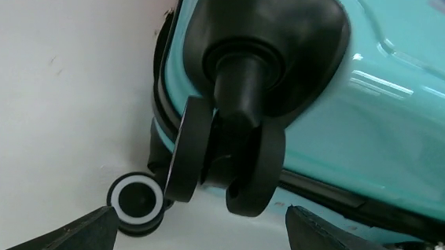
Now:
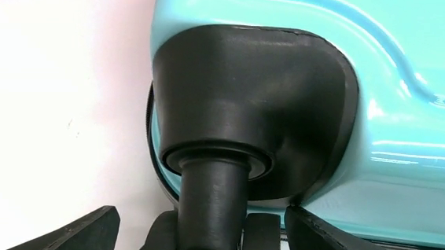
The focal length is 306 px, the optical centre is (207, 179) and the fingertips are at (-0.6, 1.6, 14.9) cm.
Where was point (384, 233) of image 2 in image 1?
[333, 175]
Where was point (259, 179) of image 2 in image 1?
[268, 92]
